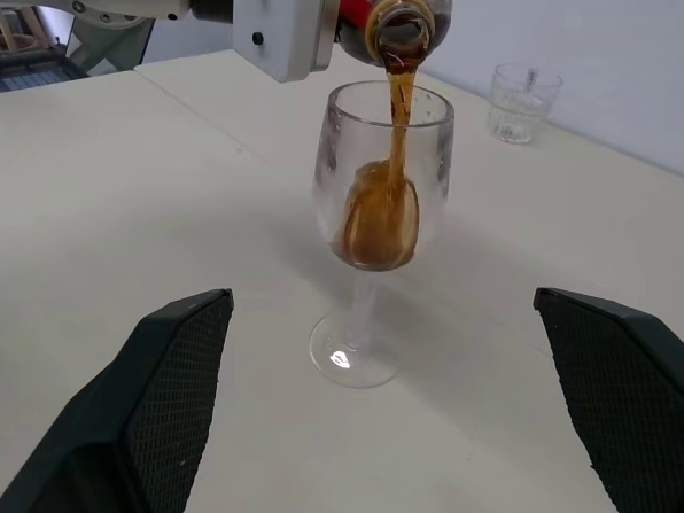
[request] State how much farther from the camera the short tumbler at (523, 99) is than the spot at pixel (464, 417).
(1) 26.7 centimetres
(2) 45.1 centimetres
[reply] 1
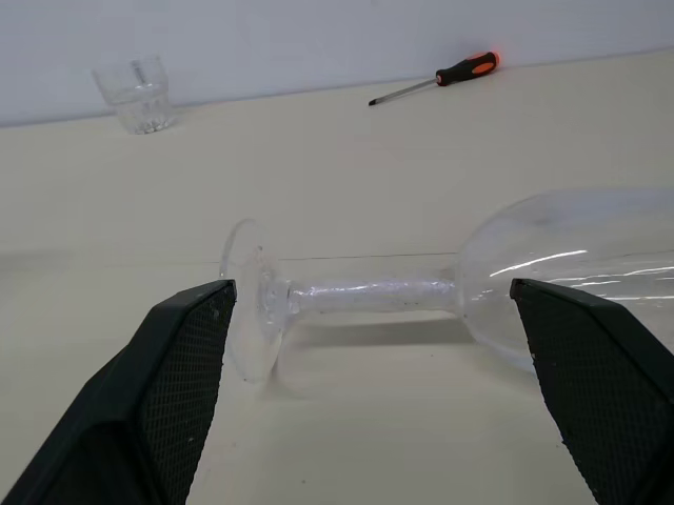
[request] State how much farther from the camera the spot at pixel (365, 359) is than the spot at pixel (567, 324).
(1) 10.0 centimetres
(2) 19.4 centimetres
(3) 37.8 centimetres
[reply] 1
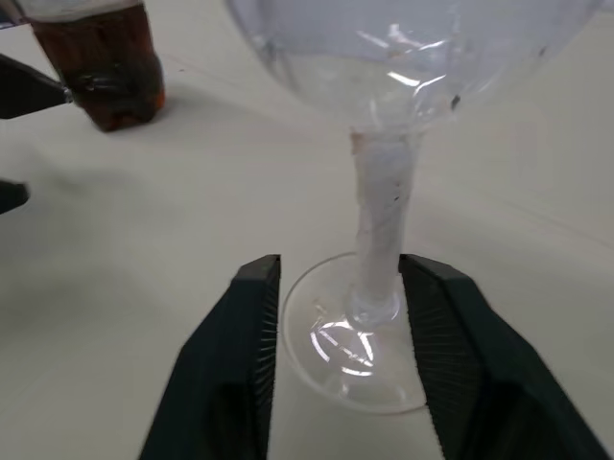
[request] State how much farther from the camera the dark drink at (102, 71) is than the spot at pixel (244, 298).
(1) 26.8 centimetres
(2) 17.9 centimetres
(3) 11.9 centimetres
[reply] 2
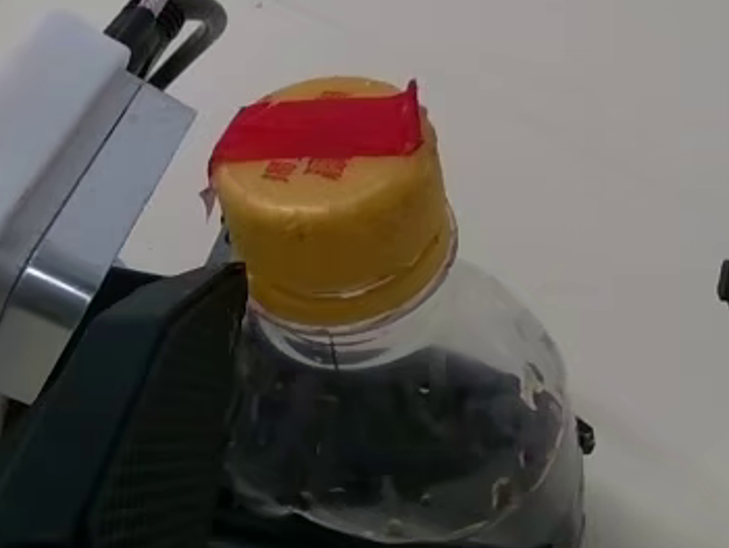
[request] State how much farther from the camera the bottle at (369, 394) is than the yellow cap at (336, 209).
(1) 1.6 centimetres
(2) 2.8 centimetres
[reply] 2
